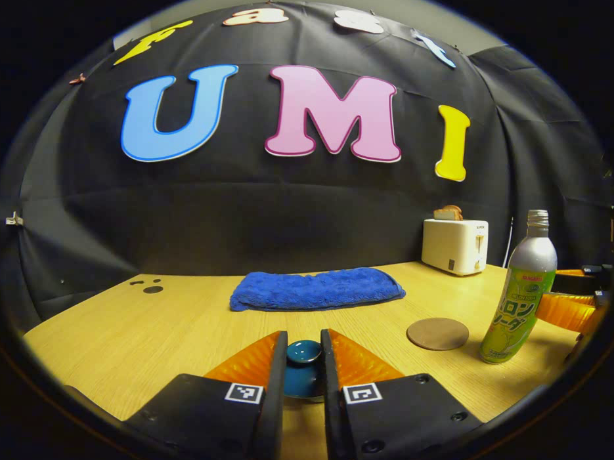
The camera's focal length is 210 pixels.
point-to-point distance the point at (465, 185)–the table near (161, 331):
35 inches
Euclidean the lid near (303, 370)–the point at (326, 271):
18 inches
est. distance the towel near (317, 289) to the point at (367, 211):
11 inches
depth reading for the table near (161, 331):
9 inches
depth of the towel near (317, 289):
15 inches
